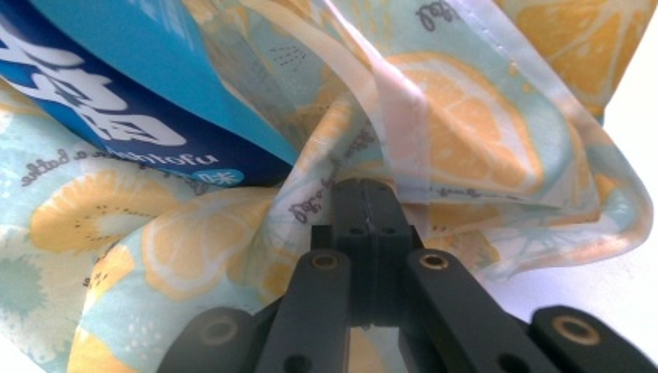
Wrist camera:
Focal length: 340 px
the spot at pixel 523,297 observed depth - 167 millimeters
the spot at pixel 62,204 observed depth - 112 millimeters
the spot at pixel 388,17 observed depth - 84 millimeters
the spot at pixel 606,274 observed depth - 163 millimeters
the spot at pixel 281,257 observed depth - 97 millimeters
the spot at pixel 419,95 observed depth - 84 millimeters
